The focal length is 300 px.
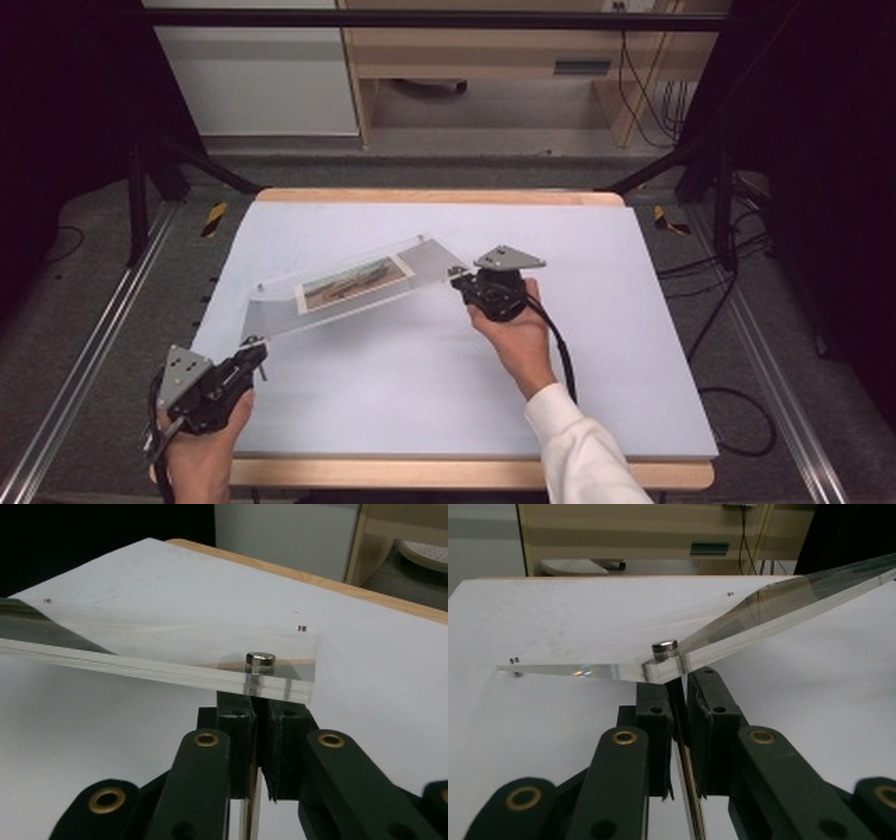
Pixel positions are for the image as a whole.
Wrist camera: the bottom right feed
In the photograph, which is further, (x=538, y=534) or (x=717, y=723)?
(x=538, y=534)

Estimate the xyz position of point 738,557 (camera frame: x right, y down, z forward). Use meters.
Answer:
(0.344, -0.600, 1.633)

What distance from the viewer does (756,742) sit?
0.233 ft

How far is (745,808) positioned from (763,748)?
0.052ft

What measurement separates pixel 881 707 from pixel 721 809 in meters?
0.207

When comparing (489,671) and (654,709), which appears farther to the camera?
(489,671)

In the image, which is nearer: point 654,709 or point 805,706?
point 654,709

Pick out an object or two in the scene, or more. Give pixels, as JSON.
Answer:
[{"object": "small round metal stud", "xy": [664, 648]}]

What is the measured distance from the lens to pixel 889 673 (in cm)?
35.7

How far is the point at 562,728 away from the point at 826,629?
0.370 metres

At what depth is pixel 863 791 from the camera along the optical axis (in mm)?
60

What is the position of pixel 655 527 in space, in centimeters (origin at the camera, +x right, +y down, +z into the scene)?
(-7.8, -67.1, 140.1)

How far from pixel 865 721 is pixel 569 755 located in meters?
0.255

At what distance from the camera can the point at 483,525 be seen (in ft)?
3.633

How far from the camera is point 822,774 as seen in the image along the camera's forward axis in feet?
0.746

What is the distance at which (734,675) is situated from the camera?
12.22 inches

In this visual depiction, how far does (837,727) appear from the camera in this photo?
27.1 centimetres

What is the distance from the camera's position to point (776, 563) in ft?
5.890
